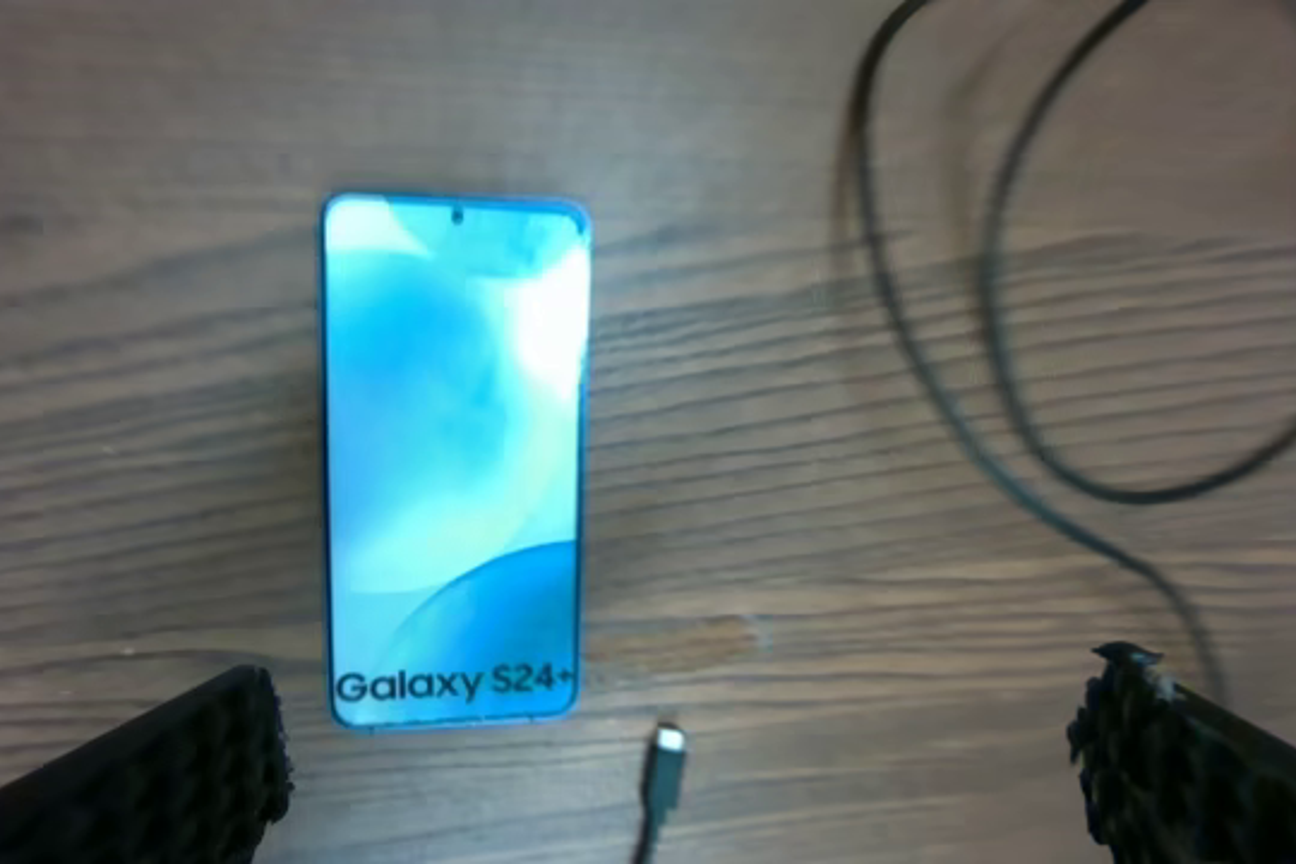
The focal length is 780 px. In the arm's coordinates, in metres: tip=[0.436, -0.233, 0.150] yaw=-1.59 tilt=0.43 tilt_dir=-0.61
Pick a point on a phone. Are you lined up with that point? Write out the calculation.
Phone: at (459, 457)
Going straight down, the gripper lands at: (535, 497)
Error right in the picture ≈ -0.022 m
Error up in the picture ≈ 0.013 m
Picture right, in the arm's axes = (cos(yaw), sin(yaw)) = (cos(-1.59), sin(-1.59)) = (-0.019, -1.000)
Picture up, in the arm's axes = (-sin(yaw), cos(yaw)) = (1.000, -0.019)
Move = error right × picture right + error up × picture up = -0.022 × (-0.019, -1.000) + 0.013 × (1.000, -0.019) = (0.013, 0.022) m
Target = tip + move = (0.436, -0.233) + (0.013, 0.022) = (0.449, -0.211) m
Length of the move = √(0.013² + 0.022²) = 0.026 m
Lined up (within 0.02 m)? 0.026 ≥ 0.02, so no
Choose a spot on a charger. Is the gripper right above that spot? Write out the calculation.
Charger: at (1002, 358)
Going straight down, the gripper lands at: (535, 497)
Error right in the picture ≈ 0.165 m
Error up in the picture ≈ 0.043 m
Picture right, in the arm's axes = (cos(yaw), sin(yaw)) = (cos(-1.59), sin(-1.59)) = (-0.019, -1.000)
Picture up, in the arm's axes = (-sin(yaw), cos(yaw)) = (1.000, -0.019)
Move = error right × picture right + error up × picture up = 0.165 × (-0.019, -1.000) + 0.043 × (1.000, -0.019) = (0.040, -0.166) m
Target = tip + move = (0.436, -0.233) + (0.040, -0.166) = (0.476, -0.399) m
Length of the move = √(0.040² + (-0.166)²) = 0.171 m
Lined up (within 0.02 m)? 0.171 ≥ 0.02, so no
